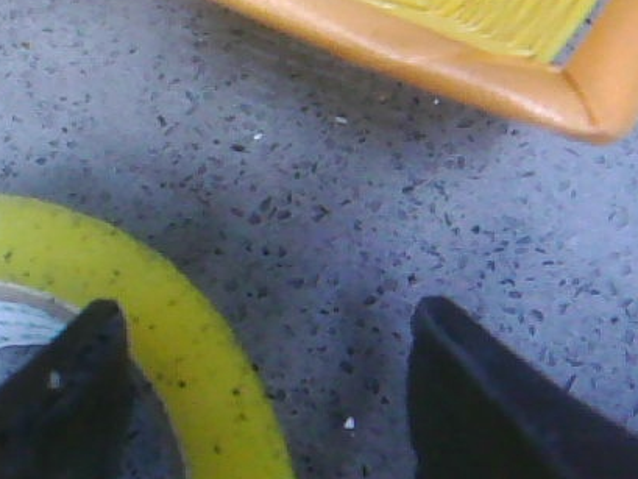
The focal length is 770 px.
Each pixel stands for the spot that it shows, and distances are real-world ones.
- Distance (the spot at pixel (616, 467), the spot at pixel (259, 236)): 11.3 centimeters
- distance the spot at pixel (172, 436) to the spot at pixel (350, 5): 7.4 centimeters
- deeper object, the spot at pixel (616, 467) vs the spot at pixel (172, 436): the spot at pixel (172, 436)
